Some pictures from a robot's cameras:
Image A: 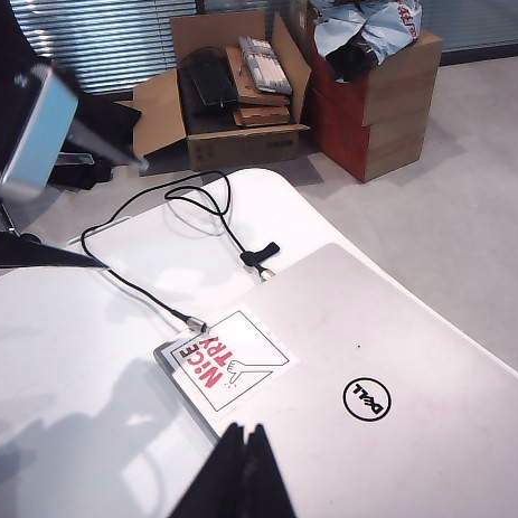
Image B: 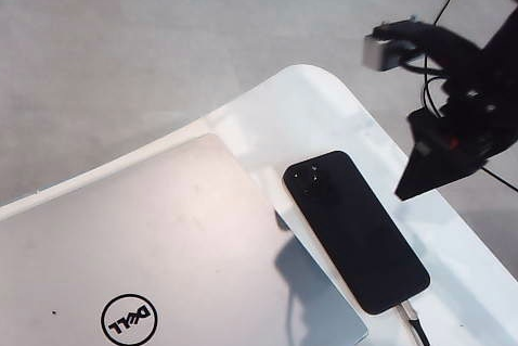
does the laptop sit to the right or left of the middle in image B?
left
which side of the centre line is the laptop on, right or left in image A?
right
